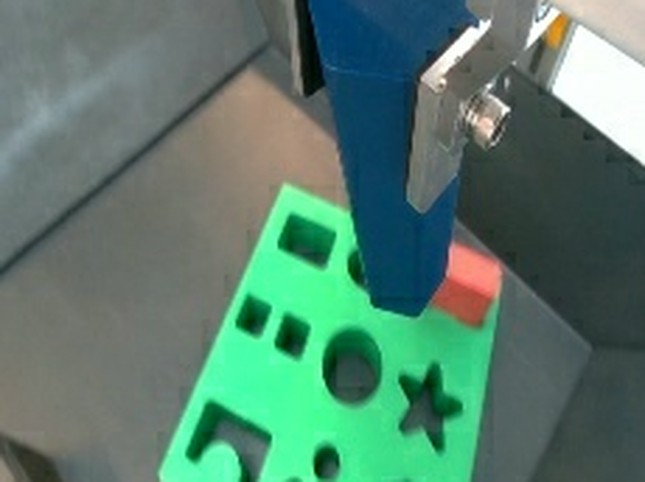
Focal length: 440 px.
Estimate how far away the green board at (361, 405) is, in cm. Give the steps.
Physical size ≈ 22.7 cm
Opposite edges: (217, 342), (471, 453)
Apparent size = sqrt((471 - 217)^2 + (453 - 342)^2) = 277 px
Distance = focal length * physical size / apparent size = 440 * 22.7 / 277 = 36.1 cm
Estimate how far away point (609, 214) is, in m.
0.374
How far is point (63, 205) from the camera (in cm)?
49.0
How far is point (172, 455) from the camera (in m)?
0.347
